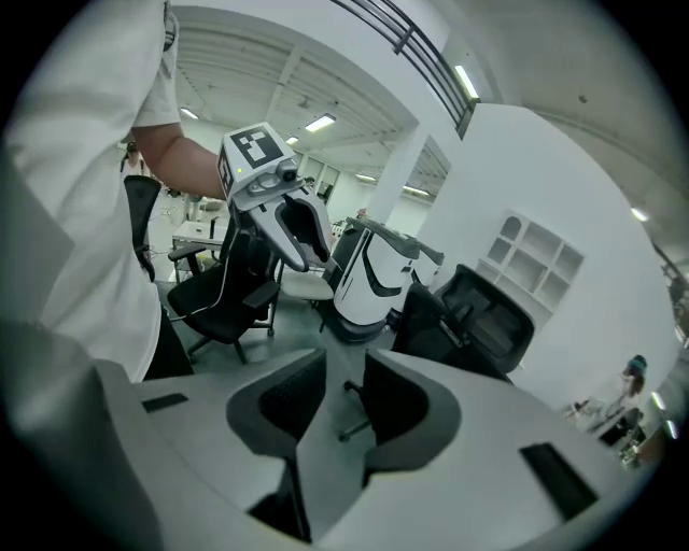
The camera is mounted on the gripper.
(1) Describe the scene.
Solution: A wide fisheye view shows a bright indoor office with white walls, black office chairs and white machines with dark trim. A person in a white shirt stands at the left, with a gripper device carrying a black-and-white marker at the end of their arm. The jaws of the camera's own gripper are visible at the bottom.
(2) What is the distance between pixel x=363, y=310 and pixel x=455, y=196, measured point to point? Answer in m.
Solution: 2.09m
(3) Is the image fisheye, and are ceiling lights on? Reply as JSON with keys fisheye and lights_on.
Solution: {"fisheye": true, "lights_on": true}
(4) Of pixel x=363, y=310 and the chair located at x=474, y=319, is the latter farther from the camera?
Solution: no
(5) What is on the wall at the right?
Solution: A white shelf unit with several compartments is on the wall at the right.
